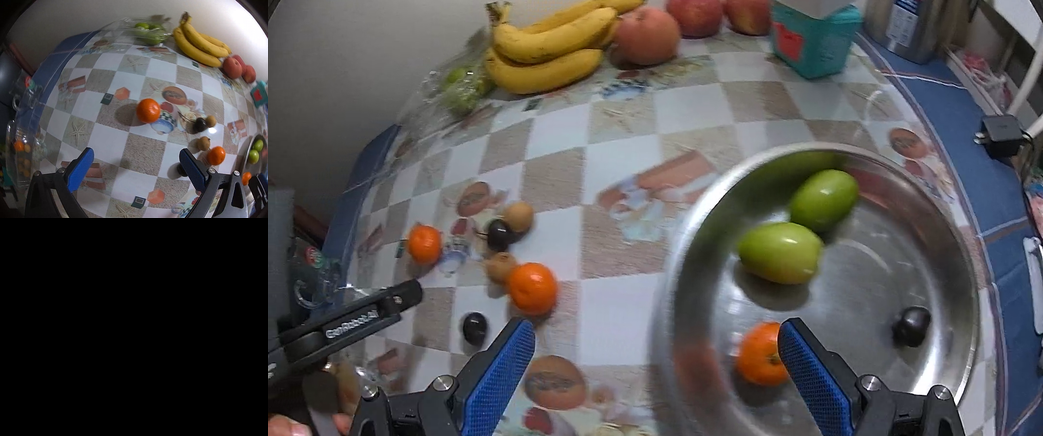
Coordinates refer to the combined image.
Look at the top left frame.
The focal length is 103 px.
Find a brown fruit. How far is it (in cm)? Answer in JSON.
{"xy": [203, 142], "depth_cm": 14.3}
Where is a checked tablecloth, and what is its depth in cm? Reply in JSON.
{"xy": [107, 140], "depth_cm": 17.3}
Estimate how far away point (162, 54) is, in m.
0.231
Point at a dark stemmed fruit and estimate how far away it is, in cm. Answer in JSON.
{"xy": [199, 124], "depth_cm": 15.6}
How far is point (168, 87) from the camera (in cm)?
19.9
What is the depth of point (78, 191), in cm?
14.1
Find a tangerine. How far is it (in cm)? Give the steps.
Position in the image: (148, 110)
Edge pixels: (148, 98), (148, 123)
Size in pixels = 123 - 98 = 25 px
Real size ~ 3.8 cm
Depth = focal length * real size / size in pixels = 103 * 3.8 / 25 = 15.7 cm
